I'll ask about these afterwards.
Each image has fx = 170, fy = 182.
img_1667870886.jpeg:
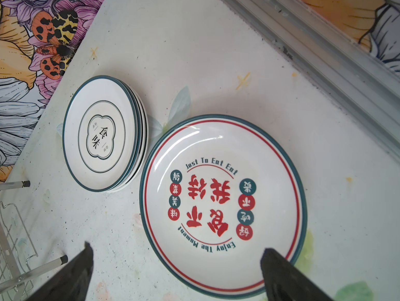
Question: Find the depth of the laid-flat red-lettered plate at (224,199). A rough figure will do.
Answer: 220 mm.

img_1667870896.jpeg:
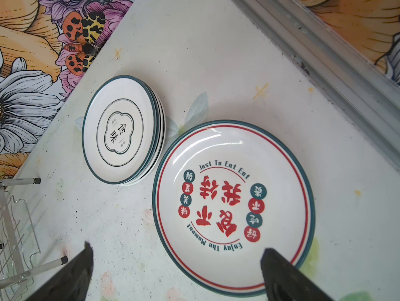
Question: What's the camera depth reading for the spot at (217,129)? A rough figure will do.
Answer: 237 mm.

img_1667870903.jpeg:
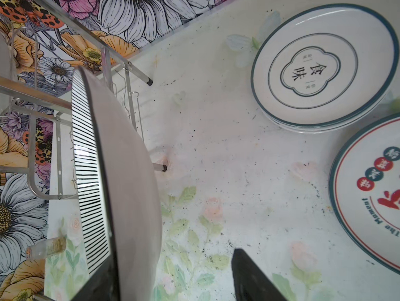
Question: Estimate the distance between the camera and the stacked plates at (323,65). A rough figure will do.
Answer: 311 mm.

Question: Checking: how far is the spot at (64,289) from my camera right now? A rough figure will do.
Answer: 488 mm.

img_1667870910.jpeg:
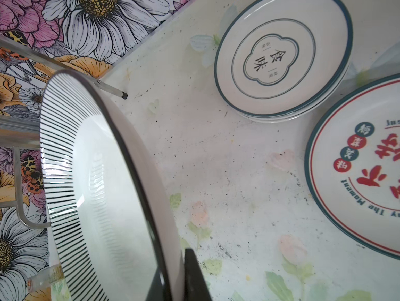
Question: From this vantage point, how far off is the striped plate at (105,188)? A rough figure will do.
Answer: 150 mm.

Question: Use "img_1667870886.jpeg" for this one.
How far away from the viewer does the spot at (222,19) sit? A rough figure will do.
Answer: 248 mm.

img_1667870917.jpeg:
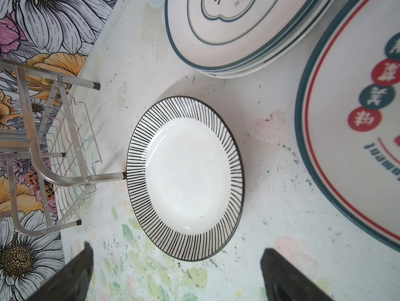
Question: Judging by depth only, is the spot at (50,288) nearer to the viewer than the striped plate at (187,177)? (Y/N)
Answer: Y.

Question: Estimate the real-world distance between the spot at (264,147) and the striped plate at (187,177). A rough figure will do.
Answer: 114 mm.

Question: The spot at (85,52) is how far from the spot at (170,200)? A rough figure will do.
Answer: 474 mm.

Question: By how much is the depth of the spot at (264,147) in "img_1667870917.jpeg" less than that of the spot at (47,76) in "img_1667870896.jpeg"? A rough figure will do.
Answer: 178 mm.

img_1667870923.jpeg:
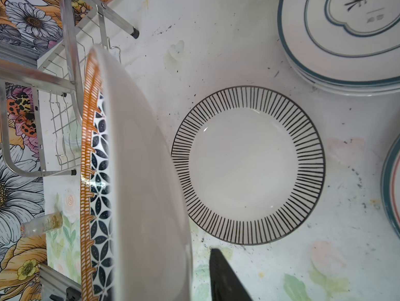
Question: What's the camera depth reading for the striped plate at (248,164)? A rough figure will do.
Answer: 276 mm.

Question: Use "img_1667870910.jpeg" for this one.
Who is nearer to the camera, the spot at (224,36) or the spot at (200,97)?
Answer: The spot at (224,36).

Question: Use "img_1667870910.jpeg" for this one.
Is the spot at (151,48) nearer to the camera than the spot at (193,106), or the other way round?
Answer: The spot at (193,106).

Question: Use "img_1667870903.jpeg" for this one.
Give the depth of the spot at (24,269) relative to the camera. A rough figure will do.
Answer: 529 mm.

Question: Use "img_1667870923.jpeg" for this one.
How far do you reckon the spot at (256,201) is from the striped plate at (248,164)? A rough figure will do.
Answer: 51 mm.

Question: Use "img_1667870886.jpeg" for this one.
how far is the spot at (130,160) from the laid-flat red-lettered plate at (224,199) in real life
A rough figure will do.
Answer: 143 mm.

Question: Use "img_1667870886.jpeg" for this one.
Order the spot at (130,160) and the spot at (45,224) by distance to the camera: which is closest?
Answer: The spot at (130,160).

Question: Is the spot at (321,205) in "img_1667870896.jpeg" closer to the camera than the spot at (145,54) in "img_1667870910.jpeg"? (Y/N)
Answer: Y.

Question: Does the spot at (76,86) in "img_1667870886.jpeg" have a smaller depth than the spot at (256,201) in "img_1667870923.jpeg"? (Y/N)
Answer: N.

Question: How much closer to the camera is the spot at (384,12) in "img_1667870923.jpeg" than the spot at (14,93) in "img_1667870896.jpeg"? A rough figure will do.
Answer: 156 mm.

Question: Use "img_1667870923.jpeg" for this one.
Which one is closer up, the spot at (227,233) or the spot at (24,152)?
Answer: The spot at (227,233).

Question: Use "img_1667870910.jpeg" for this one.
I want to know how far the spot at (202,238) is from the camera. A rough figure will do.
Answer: 341 mm.

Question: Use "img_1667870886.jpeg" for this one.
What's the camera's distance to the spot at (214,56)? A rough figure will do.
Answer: 248 mm.

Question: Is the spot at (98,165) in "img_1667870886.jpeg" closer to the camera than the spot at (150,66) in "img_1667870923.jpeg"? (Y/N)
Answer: Y.

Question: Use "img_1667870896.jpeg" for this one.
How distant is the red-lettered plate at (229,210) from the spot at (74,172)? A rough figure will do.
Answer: 374 mm.

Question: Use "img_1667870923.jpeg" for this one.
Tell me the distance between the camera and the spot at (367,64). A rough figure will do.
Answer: 210 mm.

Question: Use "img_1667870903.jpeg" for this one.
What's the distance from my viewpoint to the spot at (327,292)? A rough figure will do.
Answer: 282 mm.

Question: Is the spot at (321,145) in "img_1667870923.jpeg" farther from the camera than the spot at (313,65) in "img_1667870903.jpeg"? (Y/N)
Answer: N.

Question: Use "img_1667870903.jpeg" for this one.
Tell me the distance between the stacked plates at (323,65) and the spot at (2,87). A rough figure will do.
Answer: 433 mm.

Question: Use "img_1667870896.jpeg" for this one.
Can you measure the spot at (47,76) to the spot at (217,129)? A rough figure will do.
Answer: 442 mm.

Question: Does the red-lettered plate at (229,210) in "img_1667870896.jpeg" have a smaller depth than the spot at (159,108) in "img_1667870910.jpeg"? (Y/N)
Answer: Y.

